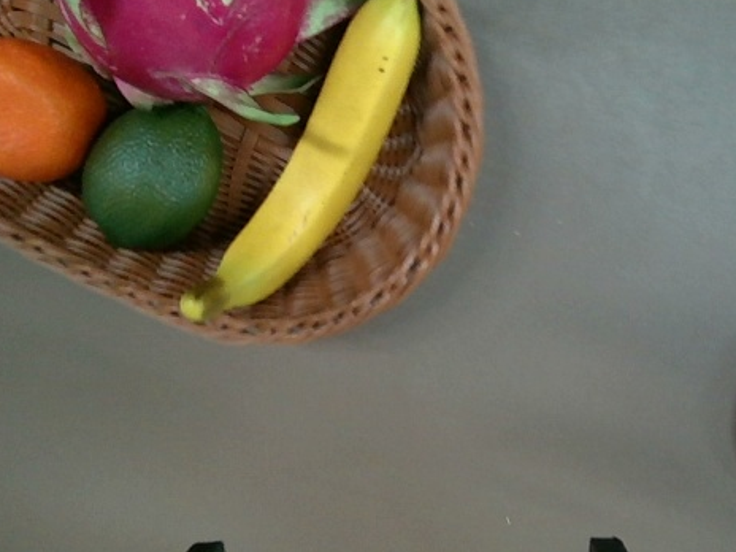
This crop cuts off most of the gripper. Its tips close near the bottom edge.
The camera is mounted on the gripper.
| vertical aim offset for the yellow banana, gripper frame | Up by 5.1 inches. |
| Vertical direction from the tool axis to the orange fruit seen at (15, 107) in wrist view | Up. |
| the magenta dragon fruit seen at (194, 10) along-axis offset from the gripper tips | 4.1 inches. |
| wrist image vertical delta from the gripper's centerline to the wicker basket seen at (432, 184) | Up by 4.6 inches. |
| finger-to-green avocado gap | 9.7 inches. |
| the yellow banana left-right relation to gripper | Left. |
